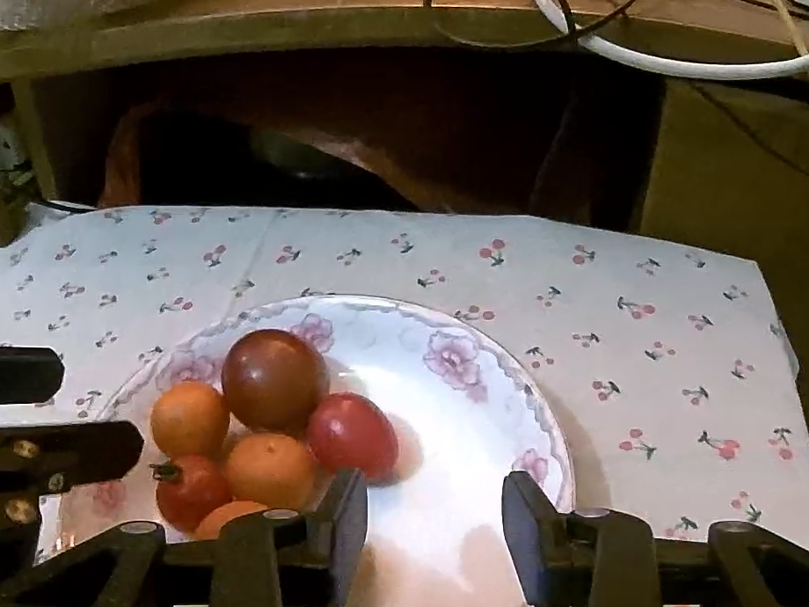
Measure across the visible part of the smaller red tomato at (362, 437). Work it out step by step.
True size ≈ 3.3 cm
Opposite edges: (310, 421), (398, 449)
Size in the image = √((398 − 310)² + (449 − 421)²) = 92 px
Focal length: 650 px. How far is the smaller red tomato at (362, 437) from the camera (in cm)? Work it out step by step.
Depth = focal length × true size ÷ size in the image = 650 × 3.3 ÷ 92 = 23.3 cm
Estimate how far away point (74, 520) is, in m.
0.199
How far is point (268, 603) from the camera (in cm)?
6.9
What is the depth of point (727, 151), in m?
0.303
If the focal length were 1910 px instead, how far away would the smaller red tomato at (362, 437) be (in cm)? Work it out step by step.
Depth = focal length × true size ÷ size in the image = 1910 × 3.3 ÷ 92 = 68.5 cm
